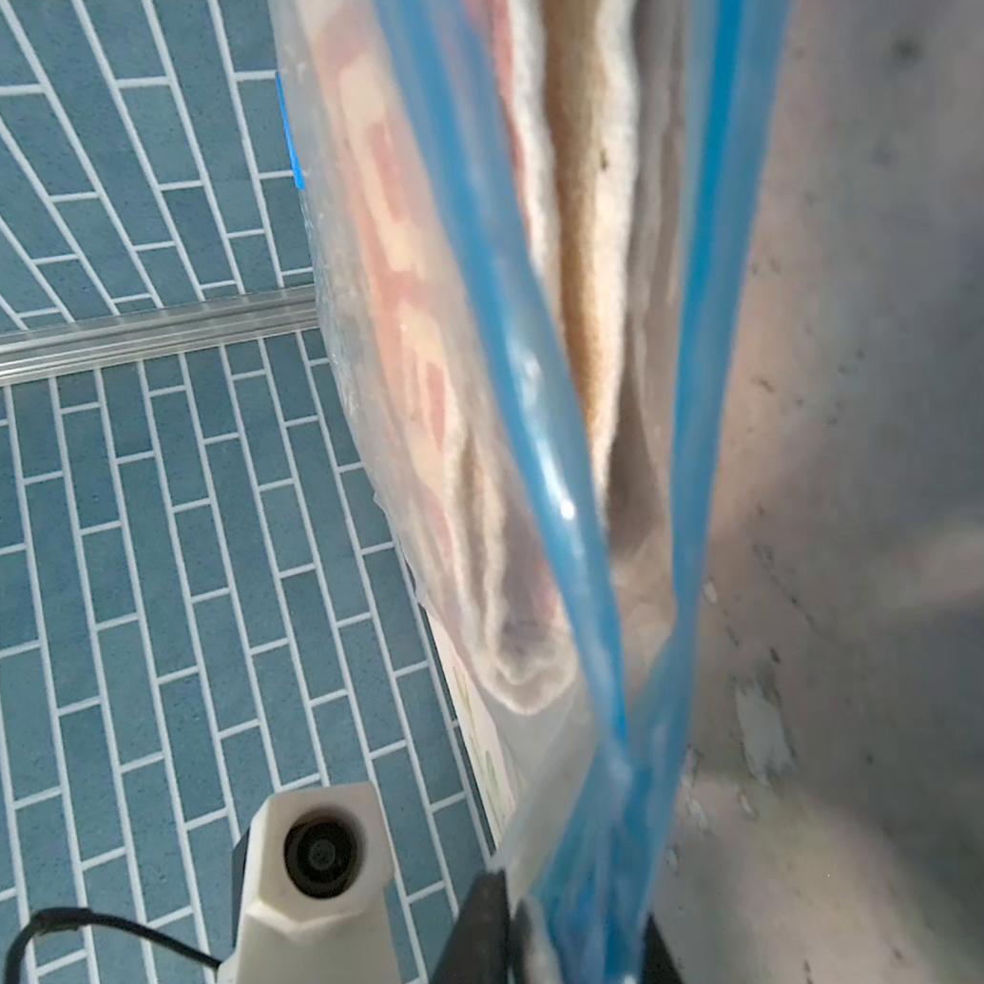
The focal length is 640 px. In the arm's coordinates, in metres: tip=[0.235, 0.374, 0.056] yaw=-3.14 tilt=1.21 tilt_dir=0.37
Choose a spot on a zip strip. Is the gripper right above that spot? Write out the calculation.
Zip strip: at (573, 982)
Spot straight below the gripper: (785, 783)
Gap right in the image ≈ 0.013 m, ignoring height (the point only appears left of the landing spot because of the viewpoint)
Gap up in the image ≈ 0.015 m, ignoring height (the point only appears below the landing spot because of the viewpoint)
Image right, in the arm's axes = (cos(yaw), sin(yaw)) = (cos(-3.14), sin(-3.14)) = (-1.000, -0.002)
Image up, in the arm's axes = (-sin(yaw), cos(yaw)) = (0.002, -1.000)
Move = gap right × image right + gap up × image up = 0.013 × (-1.000, -0.002) + 0.015 × (0.002, -1.000) = (-0.013, -0.015) m
Target = tip + move = (0.235, 0.374) + (-0.013, -0.015) = (0.222, 0.359) m
Distance to move = √((-0.013)² + (-0.015)²) = 0.01985 m
Lined up (within 0.02 m)? 0.01985 < 0.02, so yes
